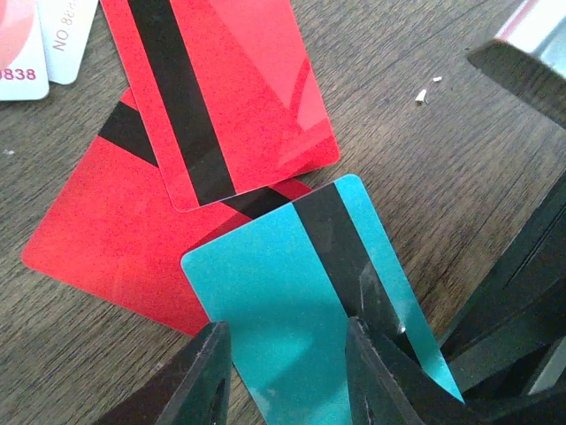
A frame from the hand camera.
Operator: Would rotating the camera to the left push the white card at (65, 19) further from the centre of view?
A: yes B: no
Robot: B
Operator: Would a rule saying the gripper must be to the left of the white card at (65, 19), in the camera's view, be satisfied?
A: no B: yes
Robot: A
